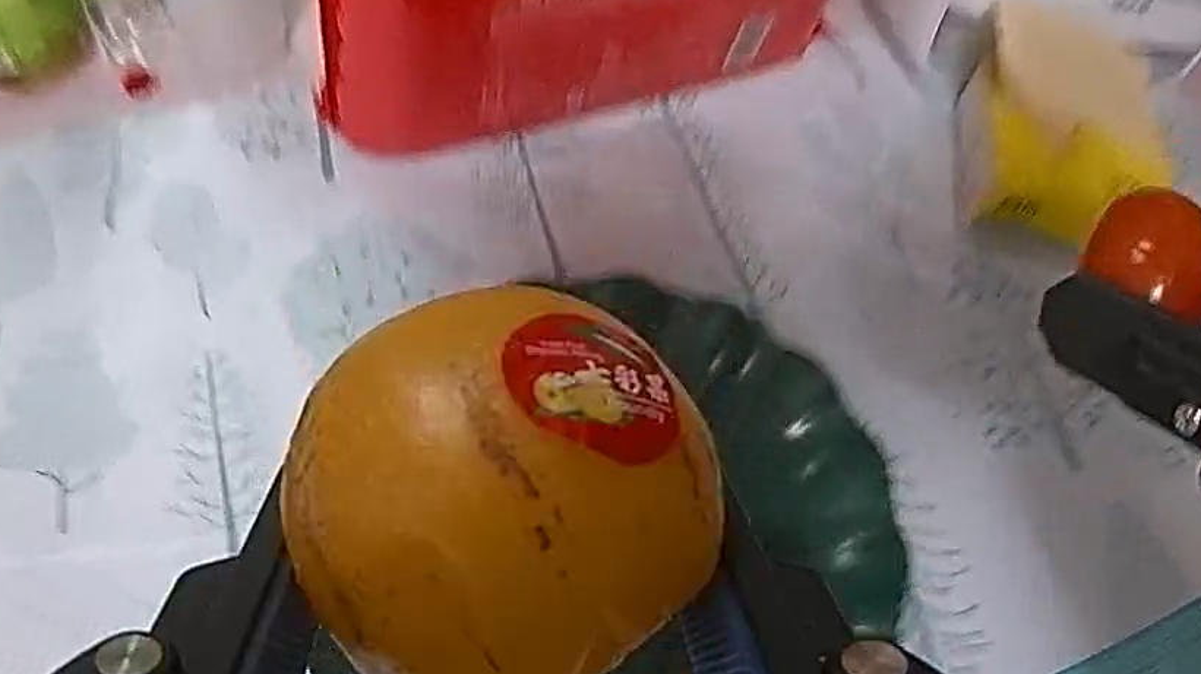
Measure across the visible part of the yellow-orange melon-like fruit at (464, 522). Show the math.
True span ≈ 4.7 cm
Edges: (327, 634), (661, 361)
Span in the image = √((661 - 327)² + (634 - 361)²) = 431 px
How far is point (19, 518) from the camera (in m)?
0.346
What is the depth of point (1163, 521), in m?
0.348
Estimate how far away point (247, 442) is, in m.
0.372
